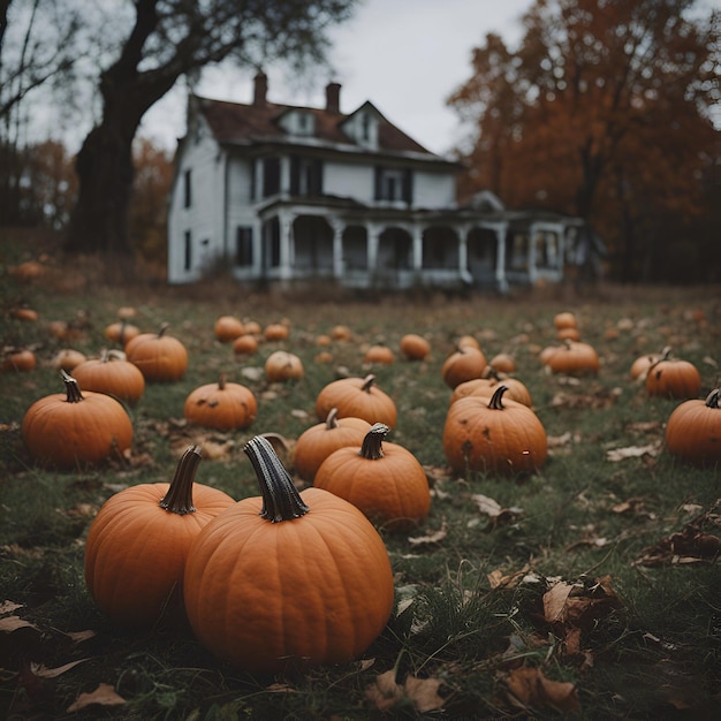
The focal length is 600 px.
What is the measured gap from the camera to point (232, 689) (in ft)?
5.61

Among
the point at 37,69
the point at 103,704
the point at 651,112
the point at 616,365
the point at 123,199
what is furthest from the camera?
the point at 651,112

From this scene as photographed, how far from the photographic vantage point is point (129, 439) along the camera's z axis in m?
3.86

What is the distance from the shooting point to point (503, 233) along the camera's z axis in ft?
82.0

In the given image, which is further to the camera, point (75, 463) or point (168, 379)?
point (168, 379)

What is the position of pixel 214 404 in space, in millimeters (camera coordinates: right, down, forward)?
(-1104, 336, 4508)

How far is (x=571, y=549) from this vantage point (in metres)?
2.75

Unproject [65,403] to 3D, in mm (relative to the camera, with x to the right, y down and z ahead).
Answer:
(-1819, 266, 3664)

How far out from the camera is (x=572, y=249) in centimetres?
3155

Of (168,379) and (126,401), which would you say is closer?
(126,401)

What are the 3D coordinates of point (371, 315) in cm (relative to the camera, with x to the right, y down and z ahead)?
(24, -100, 1302)

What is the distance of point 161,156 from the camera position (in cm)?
4188

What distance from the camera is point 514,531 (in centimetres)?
295

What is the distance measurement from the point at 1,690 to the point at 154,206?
43657mm

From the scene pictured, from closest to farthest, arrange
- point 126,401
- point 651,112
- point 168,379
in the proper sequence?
point 126,401, point 168,379, point 651,112

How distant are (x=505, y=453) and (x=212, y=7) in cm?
1742

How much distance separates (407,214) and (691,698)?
23.7m

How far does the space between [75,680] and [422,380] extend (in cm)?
492

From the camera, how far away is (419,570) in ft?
8.30

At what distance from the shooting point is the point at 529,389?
5.75 metres

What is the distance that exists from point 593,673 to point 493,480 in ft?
6.23

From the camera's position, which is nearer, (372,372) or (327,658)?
(327,658)

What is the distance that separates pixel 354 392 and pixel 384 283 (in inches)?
632
